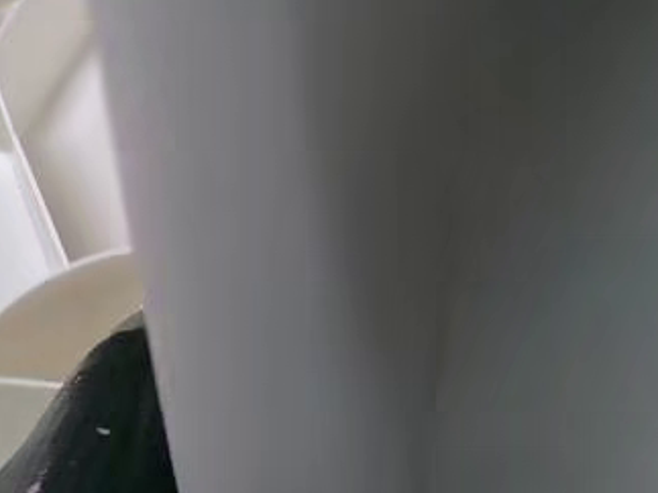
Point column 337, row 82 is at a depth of 0.048 metres.
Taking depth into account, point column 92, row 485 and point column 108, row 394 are 0.008 metres apart.
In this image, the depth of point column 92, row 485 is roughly 0.057 metres.
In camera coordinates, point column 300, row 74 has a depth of 0.049 metres.
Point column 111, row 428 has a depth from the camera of 0.060 metres.
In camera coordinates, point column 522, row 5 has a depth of 0.045 metres.
